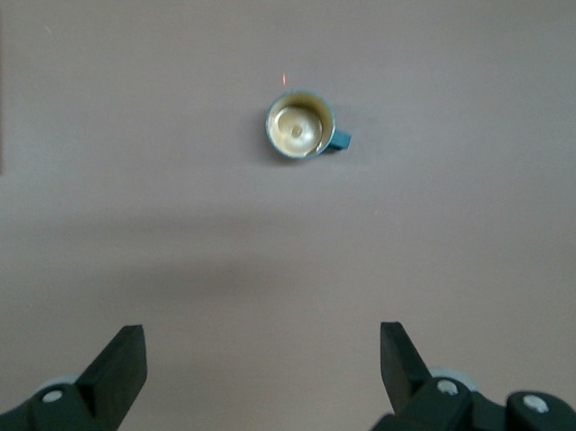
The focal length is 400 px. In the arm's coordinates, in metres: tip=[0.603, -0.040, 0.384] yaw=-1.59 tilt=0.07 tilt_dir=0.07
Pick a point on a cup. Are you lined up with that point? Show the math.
Cup: pixel (301, 131)
Going straight down, the gripper lands at: (281, 213)
Error right in the image ≈ 0.031 m
Error up in the image ≈ 0.117 m
Image right, in the arm's axes = (cos(yaw), sin(yaw)) = (cos(-1.59), sin(-1.59)) = (-0.019, -1.000)
Image up, in the arm's axes = (-sin(yaw), cos(yaw)) = (1.000, -0.019)
Move = error right × image right + error up × image up = 0.031 × (-0.019, -1.000) + 0.117 × (1.000, -0.019) = (0.116, -0.033) m
Goal = tip + move = (0.603, -0.040) + (0.116, -0.033) = (0.719, -0.073) m
Distance to move = √(0.116² + (-0.033)²) = 0.121 m
Lined up (within 0.02 m)? 0.121 ≥ 0.02, so no
